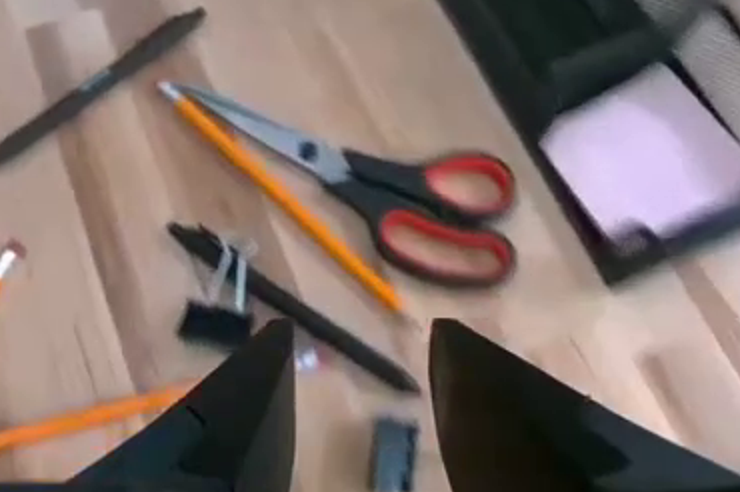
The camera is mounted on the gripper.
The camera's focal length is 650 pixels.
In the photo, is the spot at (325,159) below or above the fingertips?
above
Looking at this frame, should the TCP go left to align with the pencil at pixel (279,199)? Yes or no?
yes
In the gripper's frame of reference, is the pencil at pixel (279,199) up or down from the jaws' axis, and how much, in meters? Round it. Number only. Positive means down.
0.04
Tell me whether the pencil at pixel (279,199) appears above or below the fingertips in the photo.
above
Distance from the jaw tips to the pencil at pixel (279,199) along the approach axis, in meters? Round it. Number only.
0.21
